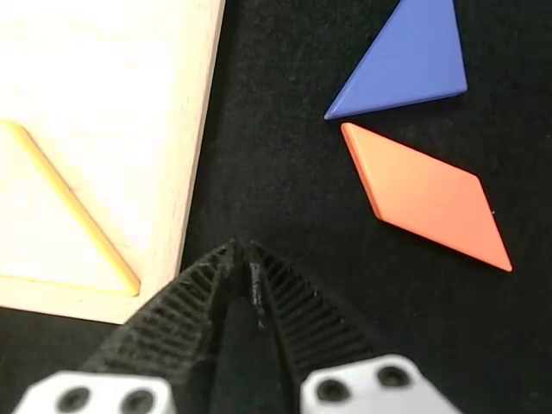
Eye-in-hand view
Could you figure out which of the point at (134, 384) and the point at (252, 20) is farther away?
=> That's the point at (252, 20).
